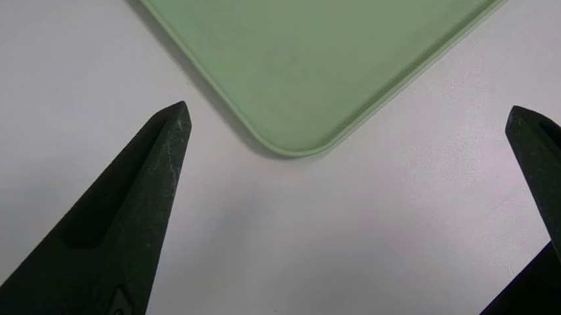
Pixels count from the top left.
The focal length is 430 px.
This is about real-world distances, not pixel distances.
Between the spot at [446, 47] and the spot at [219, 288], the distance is 20.9 cm.
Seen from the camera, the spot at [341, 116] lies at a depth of 27.2 cm.
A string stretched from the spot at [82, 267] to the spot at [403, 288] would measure 22.8 cm.
